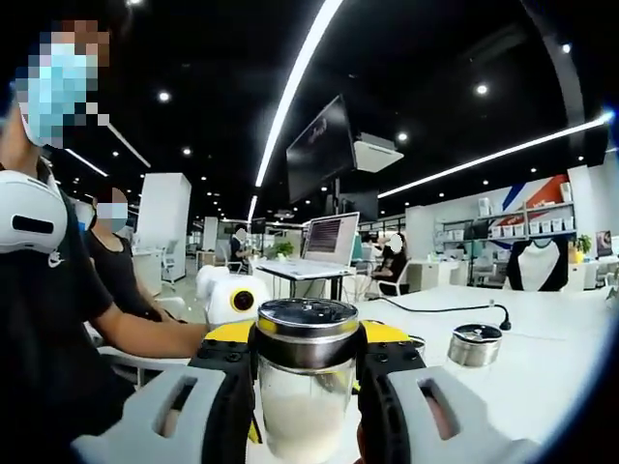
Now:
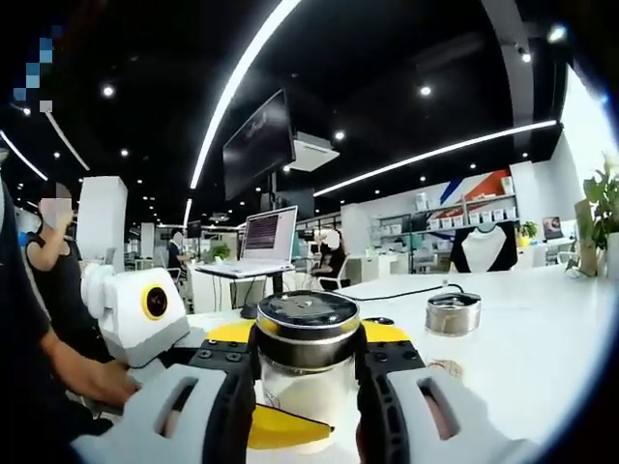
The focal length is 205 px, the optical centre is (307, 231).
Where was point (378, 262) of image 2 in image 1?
[438, 269]
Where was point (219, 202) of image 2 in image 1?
[284, 201]
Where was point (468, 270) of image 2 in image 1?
[521, 287]
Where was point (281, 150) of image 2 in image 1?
[343, 156]
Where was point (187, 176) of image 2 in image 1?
[251, 174]
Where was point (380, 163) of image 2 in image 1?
[442, 166]
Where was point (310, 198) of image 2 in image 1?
[375, 200]
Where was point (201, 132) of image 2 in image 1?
[264, 133]
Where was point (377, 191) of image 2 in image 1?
[441, 194]
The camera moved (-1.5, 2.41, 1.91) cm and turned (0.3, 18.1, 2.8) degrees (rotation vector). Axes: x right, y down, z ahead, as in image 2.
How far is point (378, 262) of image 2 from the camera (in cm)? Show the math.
In image 1: (438, 269)
Lens distortion: too large to triangulate
Depth by eye ≈ 329.1 cm
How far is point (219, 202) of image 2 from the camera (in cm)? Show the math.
In image 1: (284, 201)
Lens distortion: too large to triangulate
Depth by eye ≈ 557.6 cm
